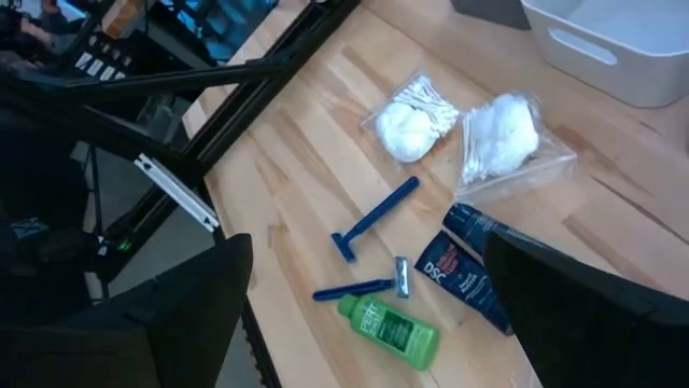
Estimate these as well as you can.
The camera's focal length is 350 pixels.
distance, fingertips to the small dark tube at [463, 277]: 0.218 metres
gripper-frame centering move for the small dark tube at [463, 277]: right 0.092 metres / down 0.118 metres
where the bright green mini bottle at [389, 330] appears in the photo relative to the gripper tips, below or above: below
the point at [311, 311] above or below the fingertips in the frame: below
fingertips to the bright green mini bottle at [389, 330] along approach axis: 0.150 metres
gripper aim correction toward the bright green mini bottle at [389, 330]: right 0.029 metres / down 0.165 metres
